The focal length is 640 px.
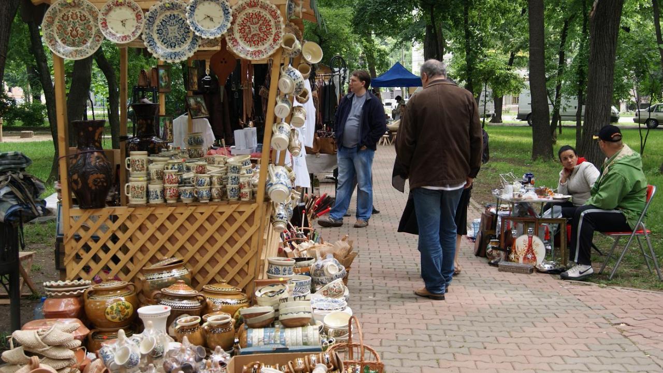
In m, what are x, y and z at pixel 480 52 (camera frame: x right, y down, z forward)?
(5.50, -4.92, 23.42)

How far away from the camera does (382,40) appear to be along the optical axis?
40.4 meters

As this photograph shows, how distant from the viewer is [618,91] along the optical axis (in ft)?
76.7

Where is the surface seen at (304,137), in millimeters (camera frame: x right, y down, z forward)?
(-365, -669, 8711)

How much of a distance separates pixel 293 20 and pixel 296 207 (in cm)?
259

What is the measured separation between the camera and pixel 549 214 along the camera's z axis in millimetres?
7703

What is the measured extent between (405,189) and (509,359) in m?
9.08

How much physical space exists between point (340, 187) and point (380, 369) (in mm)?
5540

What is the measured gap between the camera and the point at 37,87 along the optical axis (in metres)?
35.8

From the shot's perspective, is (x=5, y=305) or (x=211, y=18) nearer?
(x=211, y=18)

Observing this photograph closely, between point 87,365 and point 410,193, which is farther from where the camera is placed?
point 410,193

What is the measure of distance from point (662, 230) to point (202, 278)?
7.07m

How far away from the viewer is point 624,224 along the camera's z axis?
21.9 feet

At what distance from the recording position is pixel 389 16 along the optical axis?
21.1 meters

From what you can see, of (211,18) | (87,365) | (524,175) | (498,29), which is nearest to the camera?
(87,365)

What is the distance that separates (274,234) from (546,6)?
2016 centimetres

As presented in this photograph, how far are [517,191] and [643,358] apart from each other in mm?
2998

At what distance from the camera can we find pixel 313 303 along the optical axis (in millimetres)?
5238

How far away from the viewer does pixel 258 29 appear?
499cm

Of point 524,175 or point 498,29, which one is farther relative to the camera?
point 498,29

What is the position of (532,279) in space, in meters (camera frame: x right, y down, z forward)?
(2.16, 1.00, 6.84)

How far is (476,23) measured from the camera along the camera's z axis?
23.3 m

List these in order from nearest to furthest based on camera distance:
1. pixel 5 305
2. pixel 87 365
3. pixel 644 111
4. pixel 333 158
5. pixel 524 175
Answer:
pixel 87 365, pixel 5 305, pixel 524 175, pixel 333 158, pixel 644 111
